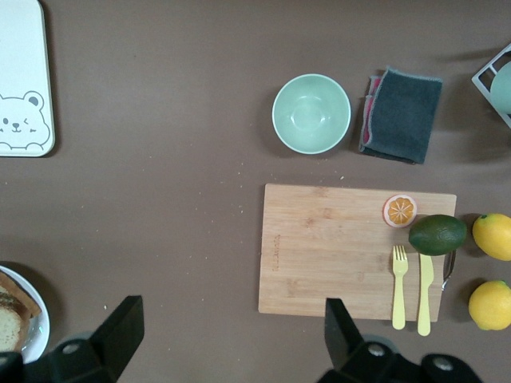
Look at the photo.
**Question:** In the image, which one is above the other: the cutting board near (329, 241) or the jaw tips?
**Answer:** the cutting board near (329, 241)

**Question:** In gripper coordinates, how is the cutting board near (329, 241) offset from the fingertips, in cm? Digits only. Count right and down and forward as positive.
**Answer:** (13.9, 6.8, 36.7)

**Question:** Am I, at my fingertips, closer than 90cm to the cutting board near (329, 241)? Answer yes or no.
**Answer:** yes

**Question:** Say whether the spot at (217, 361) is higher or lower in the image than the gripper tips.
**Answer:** lower

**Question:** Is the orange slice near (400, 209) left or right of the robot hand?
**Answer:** right

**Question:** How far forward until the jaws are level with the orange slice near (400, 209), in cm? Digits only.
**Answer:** 35.7

